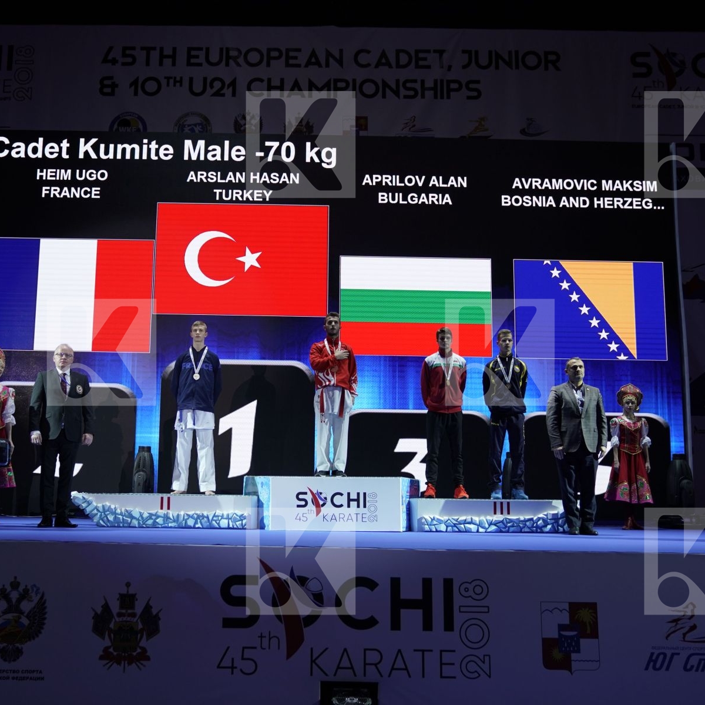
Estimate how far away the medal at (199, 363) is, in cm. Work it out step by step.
Opposite edges: (207, 347), (195, 380)
Real span ≈ 35.7 cm
Apparent span = √((207 - 195)² + (380 - 347)²) = 35 px
Focal length ≈ 880 px
Depth = focal length × real span / apparent span = 880 × 35.7 / 35 = 897.6 cm
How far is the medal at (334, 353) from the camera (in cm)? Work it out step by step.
Opposite edges: (324, 340), (335, 374)
Real span ≈ 37.0 cm
Apparent span = √((335 - 324)² + (374 - 340)²) = 36 px
Depth = focal length × real span / apparent span = 880 × 37.0 / 36 = 904.4 cm
